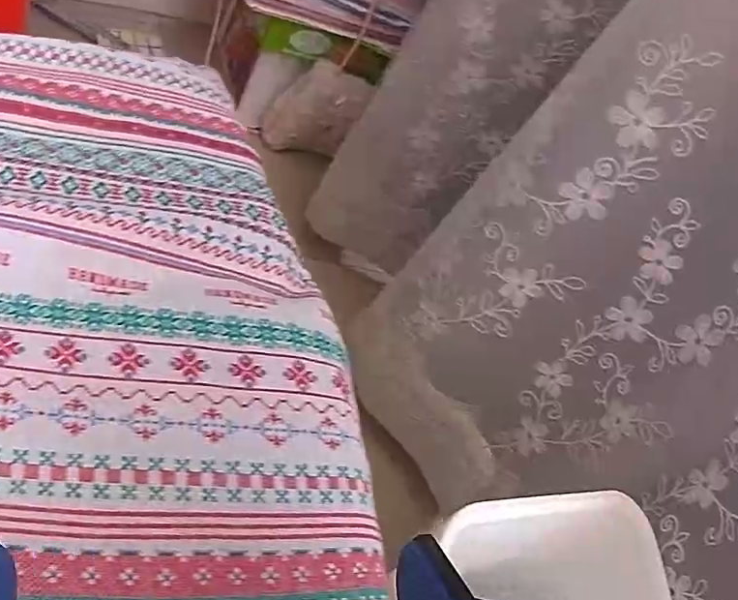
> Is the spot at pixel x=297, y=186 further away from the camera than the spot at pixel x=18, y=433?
yes
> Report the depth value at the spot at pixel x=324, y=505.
about 254 mm
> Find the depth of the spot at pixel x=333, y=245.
about 787 mm
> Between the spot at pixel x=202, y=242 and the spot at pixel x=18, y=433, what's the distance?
about 148 mm
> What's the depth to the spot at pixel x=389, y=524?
about 564 mm
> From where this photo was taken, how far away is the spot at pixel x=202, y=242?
about 313 mm
